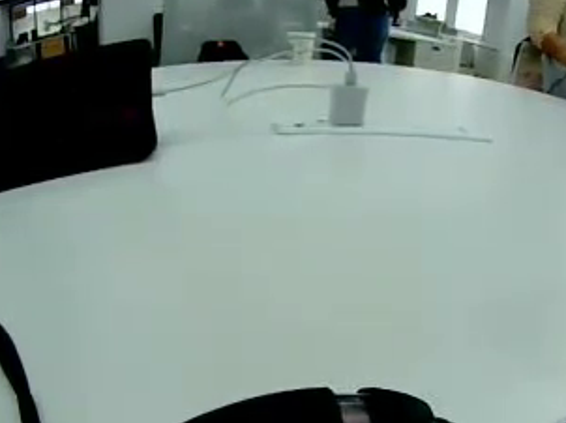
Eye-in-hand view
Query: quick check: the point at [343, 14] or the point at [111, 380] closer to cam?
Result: the point at [111, 380]
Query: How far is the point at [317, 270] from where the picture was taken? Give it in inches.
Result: Estimated at 10 in.
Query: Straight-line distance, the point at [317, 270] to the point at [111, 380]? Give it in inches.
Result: It comes to 6 in.
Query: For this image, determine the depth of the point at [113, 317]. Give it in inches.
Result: 8 in.
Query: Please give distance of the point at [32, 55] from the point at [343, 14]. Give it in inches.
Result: It comes to 174 in.
